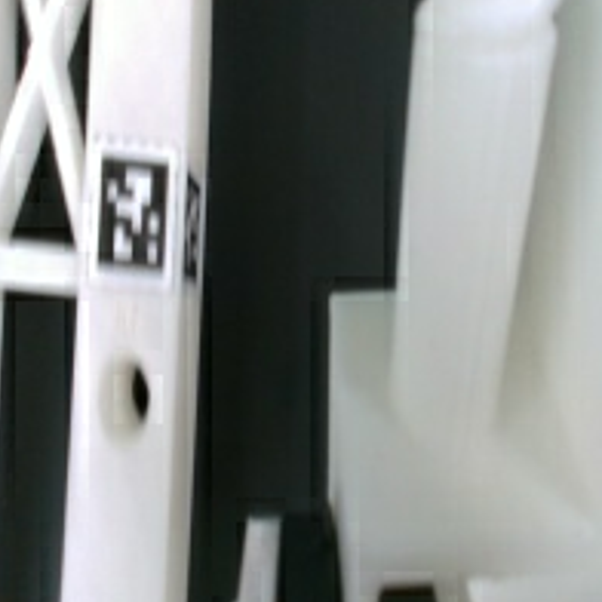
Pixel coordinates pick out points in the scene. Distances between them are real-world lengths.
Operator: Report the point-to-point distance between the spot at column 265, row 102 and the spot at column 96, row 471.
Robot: Roughly 90 mm.
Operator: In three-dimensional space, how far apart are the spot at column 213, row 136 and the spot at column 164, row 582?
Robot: About 88 mm.
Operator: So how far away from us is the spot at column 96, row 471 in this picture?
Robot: Somewhere near 146 mm.
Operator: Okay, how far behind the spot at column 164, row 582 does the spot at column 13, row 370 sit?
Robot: 31 mm.
